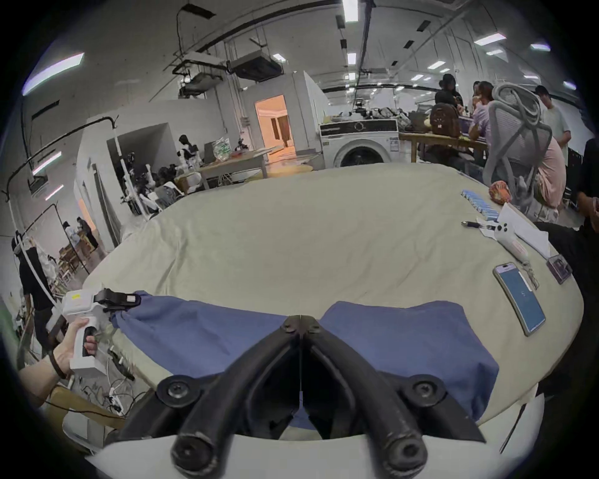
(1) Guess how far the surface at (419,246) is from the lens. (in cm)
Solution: 29.9 centimeters.
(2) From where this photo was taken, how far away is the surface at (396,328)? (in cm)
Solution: 17.4 centimeters.
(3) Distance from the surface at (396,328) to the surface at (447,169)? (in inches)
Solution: 40.4 inches.
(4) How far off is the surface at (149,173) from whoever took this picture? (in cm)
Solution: 226.6 centimeters.
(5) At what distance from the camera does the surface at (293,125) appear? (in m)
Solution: 5.233 meters.
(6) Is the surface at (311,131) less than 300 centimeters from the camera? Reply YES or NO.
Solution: NO.
